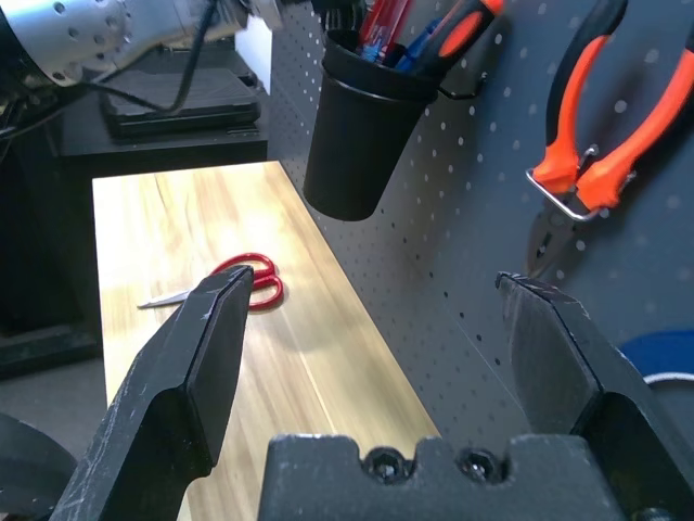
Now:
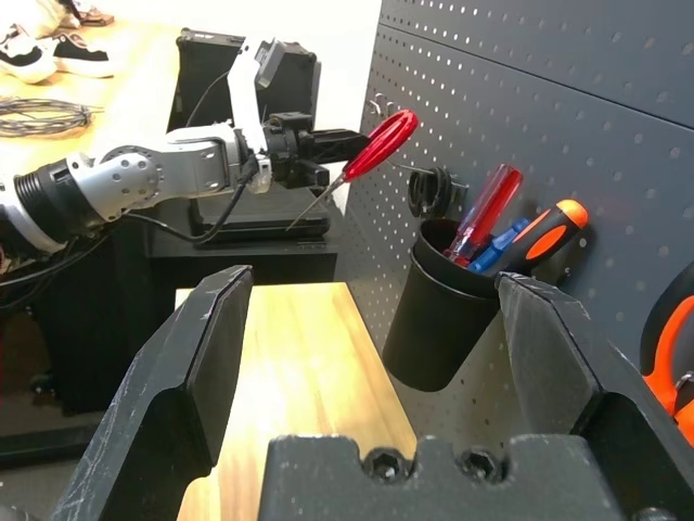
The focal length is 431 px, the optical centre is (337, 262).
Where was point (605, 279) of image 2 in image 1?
[519, 72]
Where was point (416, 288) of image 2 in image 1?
[330, 101]
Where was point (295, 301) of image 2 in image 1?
[226, 181]
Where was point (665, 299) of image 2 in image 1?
[569, 54]
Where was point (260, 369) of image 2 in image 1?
[195, 246]
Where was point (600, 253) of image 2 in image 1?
[514, 45]
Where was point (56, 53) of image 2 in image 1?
out of view
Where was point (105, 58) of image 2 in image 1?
out of view
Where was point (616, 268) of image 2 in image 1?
[529, 57]
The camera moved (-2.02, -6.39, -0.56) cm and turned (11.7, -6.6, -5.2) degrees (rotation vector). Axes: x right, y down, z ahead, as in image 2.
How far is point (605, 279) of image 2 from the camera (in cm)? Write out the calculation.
Same point in image 1: (519, 72)
Lens distortion: small
With the camera's turn undone = (519, 72) rotated by (-11.7, 6.6, 5.2) degrees = (580, 181)
Disparity in y = 181 − 279 = -98 px
Pixels from centre = 181 − 262 = -81 px
Depth = (focal length × move down − pixels from centre × move ahead) / disparity = (431 × (-6.39) − (-81) × (-0.56)) / (-98) = (-2754.09 − 45.36) / (-98) = -2799.45 / (-98) = 28.6 cm
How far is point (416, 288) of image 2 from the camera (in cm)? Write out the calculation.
Same point in image 1: (330, 101)
Lens distortion: small
With the camera's turn undone = (330, 101) rotated by (-11.7, 6.6, 5.2) degrees = (389, 197)
Disparity in y = 197 − 288 = -91 px
Pixels from centre = 197 − 262 = -65 px
Depth = (focal length × move down − pixels from centre × move ahead) / disparity = (431 × (-6.39) − (-65) × (-0.56)) / (-91) = (-2754.09 − 36.4) / (-91) = -2790.49 / (-91) = 30.7 cm
